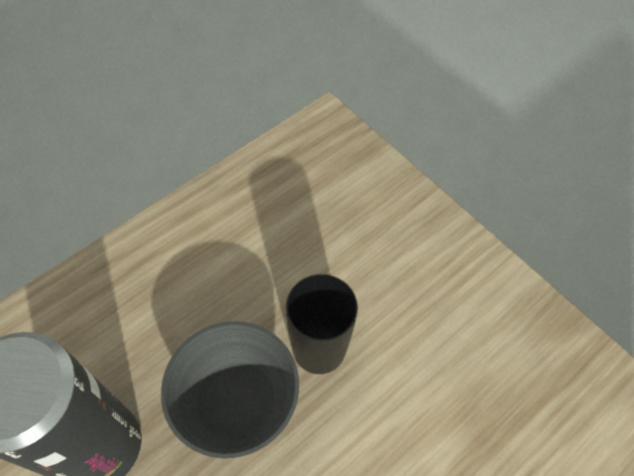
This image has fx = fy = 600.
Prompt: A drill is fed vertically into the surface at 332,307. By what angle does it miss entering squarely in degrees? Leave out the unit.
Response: 88

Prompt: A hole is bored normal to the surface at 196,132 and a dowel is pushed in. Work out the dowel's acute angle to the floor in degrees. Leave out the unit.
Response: 90

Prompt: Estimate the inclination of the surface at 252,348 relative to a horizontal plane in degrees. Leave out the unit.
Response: 63

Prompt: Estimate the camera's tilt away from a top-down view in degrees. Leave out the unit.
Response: 30

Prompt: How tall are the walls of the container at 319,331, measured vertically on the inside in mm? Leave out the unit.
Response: 64

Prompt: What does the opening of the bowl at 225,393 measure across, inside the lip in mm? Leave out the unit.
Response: 76

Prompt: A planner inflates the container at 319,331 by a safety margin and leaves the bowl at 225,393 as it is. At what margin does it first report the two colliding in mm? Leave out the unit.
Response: 5

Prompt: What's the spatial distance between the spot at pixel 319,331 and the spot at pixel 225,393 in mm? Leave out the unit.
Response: 74

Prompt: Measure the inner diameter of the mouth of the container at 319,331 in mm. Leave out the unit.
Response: 40

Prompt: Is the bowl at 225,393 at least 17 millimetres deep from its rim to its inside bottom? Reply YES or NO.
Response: YES

